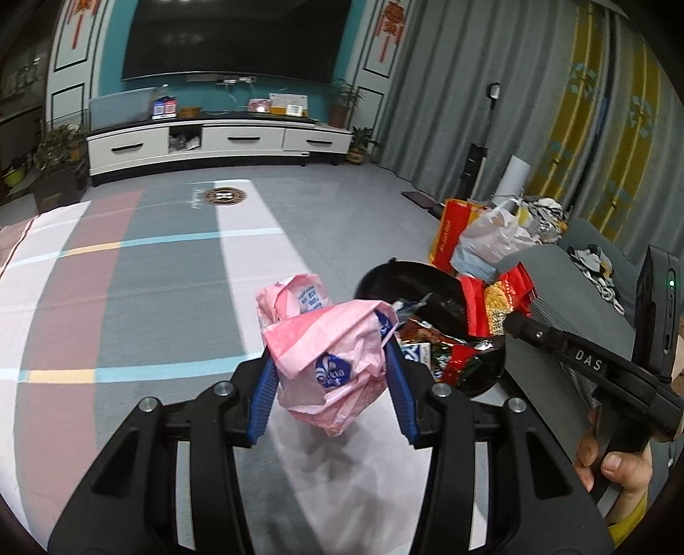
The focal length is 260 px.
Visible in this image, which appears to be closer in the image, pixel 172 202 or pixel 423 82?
pixel 172 202

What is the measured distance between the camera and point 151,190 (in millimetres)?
413

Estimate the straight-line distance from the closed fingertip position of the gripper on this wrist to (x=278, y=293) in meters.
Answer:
0.037

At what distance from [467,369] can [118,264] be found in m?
0.500

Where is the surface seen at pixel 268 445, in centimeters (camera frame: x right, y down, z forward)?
(-4.8, 12.9, 16.5)

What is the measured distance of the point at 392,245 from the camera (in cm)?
131.0

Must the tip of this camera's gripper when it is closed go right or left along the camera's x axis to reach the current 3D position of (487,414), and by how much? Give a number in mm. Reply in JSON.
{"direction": "right", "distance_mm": 51}

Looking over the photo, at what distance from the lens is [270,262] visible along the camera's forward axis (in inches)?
12.96

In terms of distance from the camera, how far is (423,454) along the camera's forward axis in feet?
0.583

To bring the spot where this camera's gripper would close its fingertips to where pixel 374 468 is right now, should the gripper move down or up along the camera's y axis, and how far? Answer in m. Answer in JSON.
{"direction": "down", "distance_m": 0.118}

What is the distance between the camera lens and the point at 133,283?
9.58 inches

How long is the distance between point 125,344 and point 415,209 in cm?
189.8

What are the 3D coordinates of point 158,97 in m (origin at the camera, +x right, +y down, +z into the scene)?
(-1.148, -1.181, 1.150)

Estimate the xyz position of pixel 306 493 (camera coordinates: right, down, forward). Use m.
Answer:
(-0.018, 0.157, 0.140)

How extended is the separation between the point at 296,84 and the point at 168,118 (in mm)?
1053

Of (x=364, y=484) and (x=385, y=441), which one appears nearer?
(x=364, y=484)

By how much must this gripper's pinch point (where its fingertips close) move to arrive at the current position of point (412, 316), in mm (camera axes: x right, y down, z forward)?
(123, 29, 255)

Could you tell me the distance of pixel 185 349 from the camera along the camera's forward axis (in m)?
0.207

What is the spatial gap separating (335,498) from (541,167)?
1.994m

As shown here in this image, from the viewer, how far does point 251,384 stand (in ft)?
0.263

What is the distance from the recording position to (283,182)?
1.644 metres

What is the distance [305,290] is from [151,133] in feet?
5.909

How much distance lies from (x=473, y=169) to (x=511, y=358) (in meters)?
1.350

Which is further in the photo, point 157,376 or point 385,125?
point 385,125

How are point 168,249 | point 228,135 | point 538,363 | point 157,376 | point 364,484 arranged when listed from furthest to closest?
1. point 228,135
2. point 538,363
3. point 168,249
4. point 157,376
5. point 364,484

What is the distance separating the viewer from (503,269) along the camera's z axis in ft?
2.045

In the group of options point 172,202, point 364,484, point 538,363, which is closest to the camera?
point 364,484
